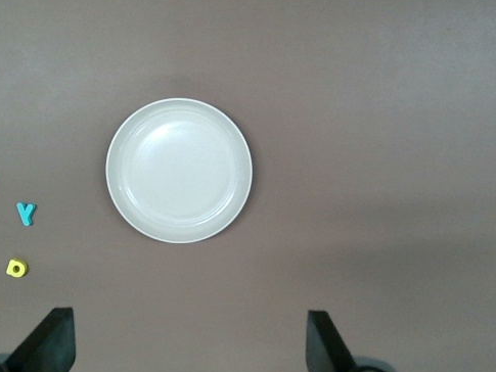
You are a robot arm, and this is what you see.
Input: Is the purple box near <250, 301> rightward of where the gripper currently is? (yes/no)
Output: This photo doesn't show any purple box.
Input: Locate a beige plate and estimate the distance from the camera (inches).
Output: <179, 169>, 21.9 inches
